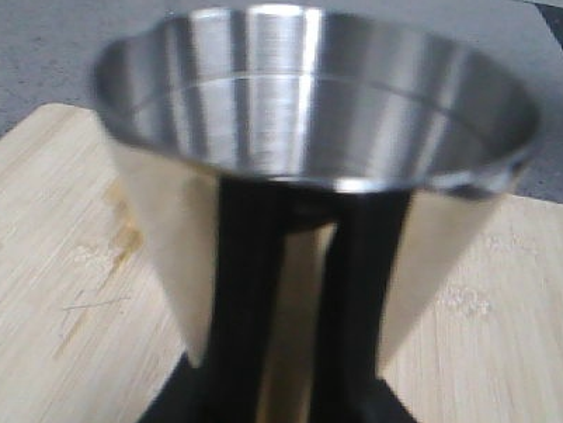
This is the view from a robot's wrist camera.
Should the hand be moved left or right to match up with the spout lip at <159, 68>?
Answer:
Left
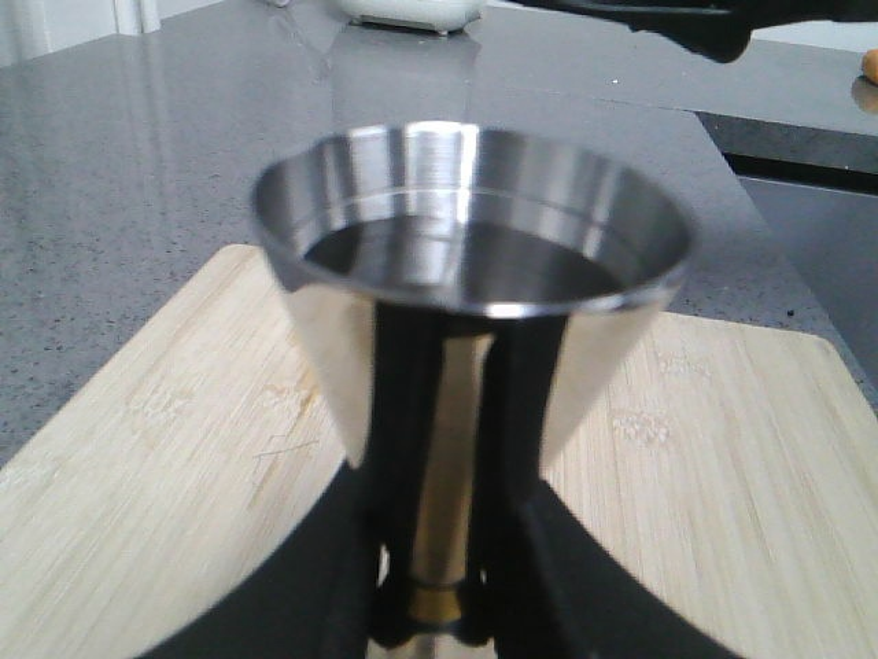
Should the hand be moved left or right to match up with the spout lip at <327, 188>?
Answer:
Left
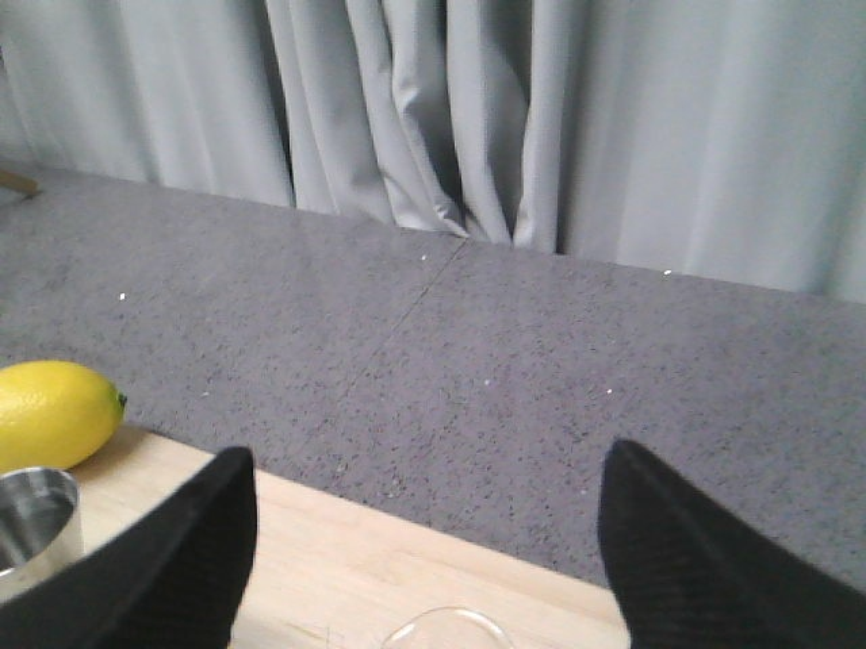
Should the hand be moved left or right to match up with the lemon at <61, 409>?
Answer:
Left
